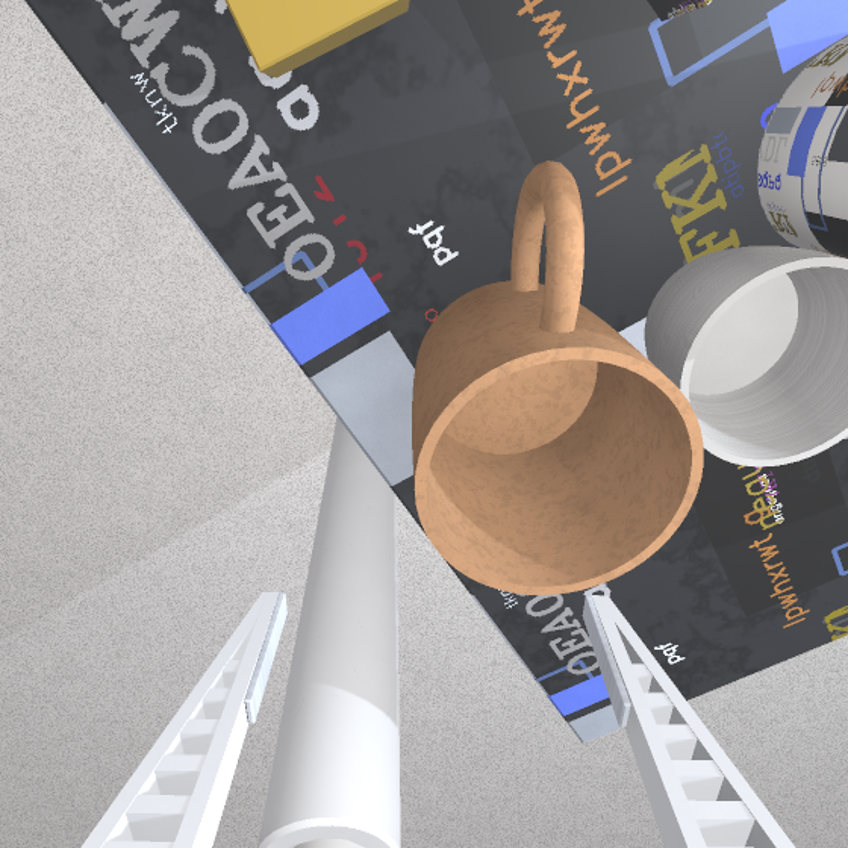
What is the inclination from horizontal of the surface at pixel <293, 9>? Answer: 0 degrees
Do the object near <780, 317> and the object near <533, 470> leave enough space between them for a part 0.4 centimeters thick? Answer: yes
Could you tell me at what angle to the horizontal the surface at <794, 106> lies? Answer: 90 degrees
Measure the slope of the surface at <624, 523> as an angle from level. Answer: 90 degrees
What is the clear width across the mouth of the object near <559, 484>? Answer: 7.7 centimeters
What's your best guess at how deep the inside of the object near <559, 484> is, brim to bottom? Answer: 8.1 centimeters
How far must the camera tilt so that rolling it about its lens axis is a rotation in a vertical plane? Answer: 63 degrees
